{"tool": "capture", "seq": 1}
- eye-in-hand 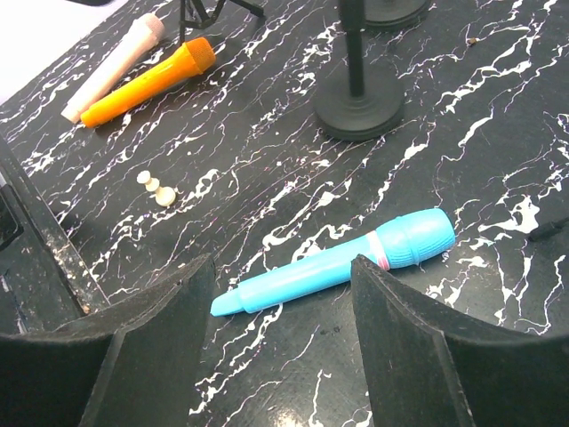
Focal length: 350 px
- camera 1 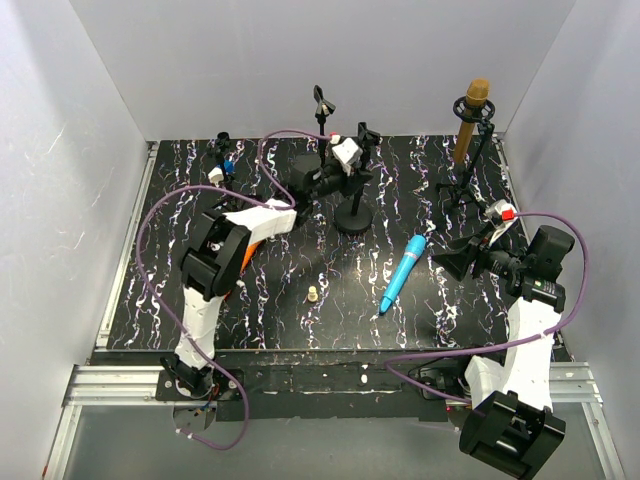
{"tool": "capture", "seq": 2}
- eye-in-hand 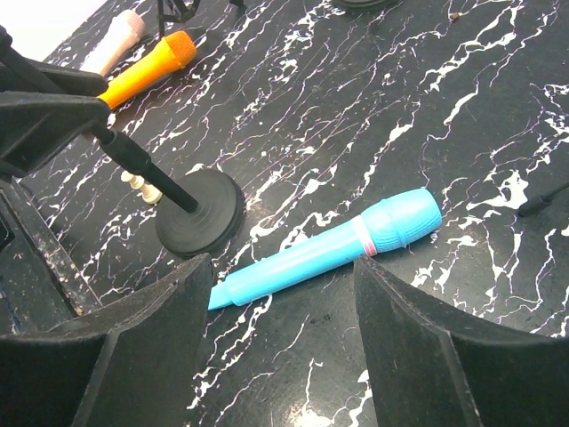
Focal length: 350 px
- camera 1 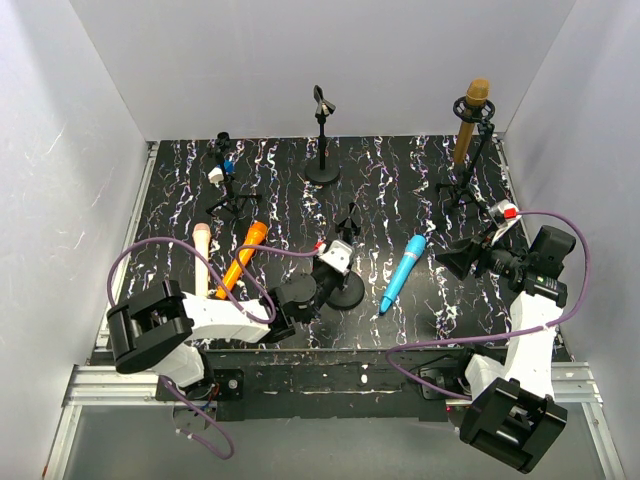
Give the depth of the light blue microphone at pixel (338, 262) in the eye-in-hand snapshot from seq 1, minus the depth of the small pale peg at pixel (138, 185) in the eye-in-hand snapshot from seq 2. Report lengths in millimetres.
-102 millimeters
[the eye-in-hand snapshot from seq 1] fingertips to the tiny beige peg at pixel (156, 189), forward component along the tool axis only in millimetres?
approximately 217 millimeters
